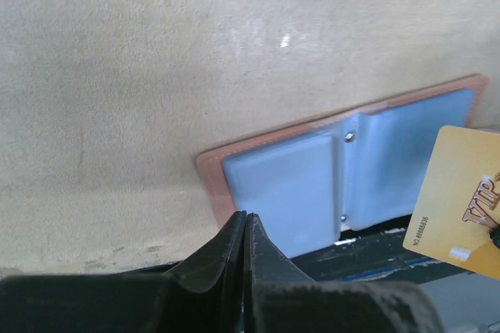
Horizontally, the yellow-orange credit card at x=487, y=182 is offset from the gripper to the right.
